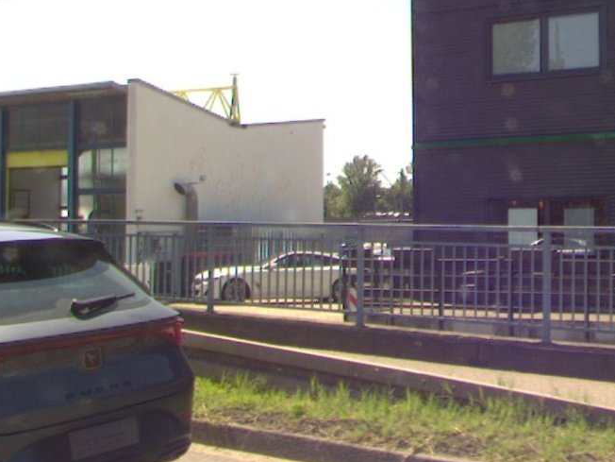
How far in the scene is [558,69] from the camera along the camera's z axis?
17286 mm

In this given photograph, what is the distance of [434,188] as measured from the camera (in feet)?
61.0

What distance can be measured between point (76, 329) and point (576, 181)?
46.5ft

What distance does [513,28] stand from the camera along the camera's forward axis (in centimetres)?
1781

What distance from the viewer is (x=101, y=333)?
13.6 feet

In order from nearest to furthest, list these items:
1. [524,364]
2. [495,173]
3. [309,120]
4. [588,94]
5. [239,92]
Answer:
[524,364], [588,94], [495,173], [239,92], [309,120]

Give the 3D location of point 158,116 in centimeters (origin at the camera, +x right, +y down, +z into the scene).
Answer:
(-448, -344, 2958)

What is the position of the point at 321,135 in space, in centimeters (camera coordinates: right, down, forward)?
(67, -371, 3768)

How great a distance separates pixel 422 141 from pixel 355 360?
10212 mm

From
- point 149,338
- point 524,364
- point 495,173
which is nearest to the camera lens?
point 149,338

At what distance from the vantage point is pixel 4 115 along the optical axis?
3180 centimetres

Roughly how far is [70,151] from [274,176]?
7703 mm

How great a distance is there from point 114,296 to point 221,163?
2781cm

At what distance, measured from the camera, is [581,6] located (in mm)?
16888

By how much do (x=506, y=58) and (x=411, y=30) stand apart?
7.02ft

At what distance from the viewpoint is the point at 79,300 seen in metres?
4.32

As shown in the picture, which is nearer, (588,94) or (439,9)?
(588,94)

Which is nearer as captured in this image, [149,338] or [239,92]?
[149,338]

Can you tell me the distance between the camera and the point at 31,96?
1205 inches

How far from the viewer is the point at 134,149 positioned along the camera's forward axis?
28.8 meters

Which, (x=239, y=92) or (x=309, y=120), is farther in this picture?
(x=309, y=120)

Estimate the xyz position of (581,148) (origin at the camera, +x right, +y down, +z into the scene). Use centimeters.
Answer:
(518, -148, 1690)

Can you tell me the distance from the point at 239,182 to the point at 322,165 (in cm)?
563
